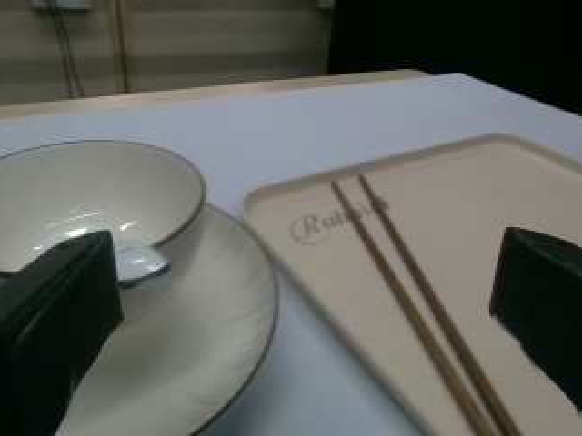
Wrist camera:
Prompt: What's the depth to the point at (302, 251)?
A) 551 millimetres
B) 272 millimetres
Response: B

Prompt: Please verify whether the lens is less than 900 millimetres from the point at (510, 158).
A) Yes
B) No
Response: A

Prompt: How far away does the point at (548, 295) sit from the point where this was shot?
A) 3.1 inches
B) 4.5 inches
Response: A

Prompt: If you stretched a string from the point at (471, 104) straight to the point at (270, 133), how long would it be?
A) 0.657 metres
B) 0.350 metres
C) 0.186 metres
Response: B

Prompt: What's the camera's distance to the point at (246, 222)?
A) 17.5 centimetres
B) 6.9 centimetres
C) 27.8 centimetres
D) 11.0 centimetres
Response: C

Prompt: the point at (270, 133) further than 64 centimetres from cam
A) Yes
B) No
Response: B

